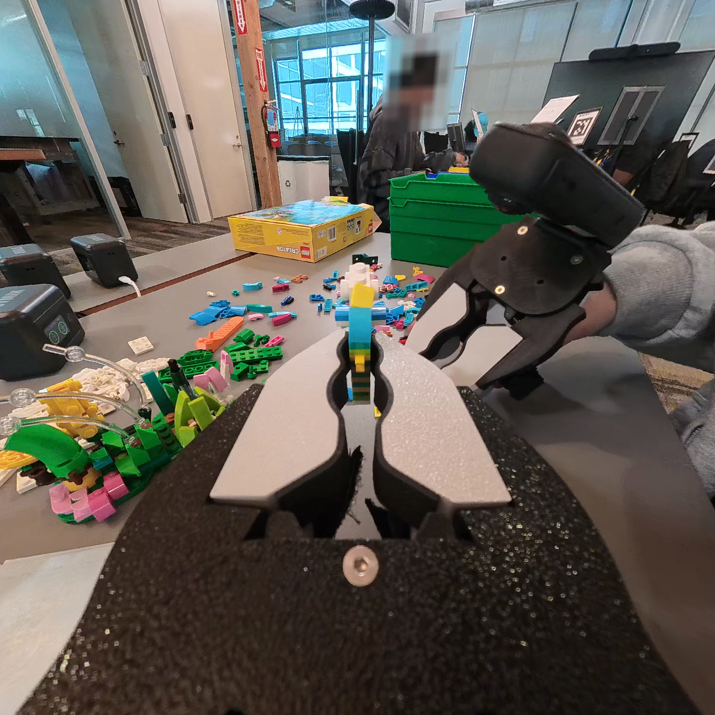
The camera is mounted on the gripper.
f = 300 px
From the viewpoint of this photo, the surface at (665,329) is 20 centimetres away.
Of the surface at (708,0) and the surface at (461,314), the lower depth value goes to the surface at (461,314).
The surface at (708,0) and the surface at (442,307) are 753 centimetres apart.
Comparing how far the surface at (363,358) and the surface at (362,674) are from the camera, the farther is the surface at (363,358).
The range from the camera to the surface at (649,278) is 19 centimetres.
The range from the camera to the surface at (442,307) is 22 centimetres.
From the surface at (665,329) to the surface at (649,278) it is 4 centimetres.
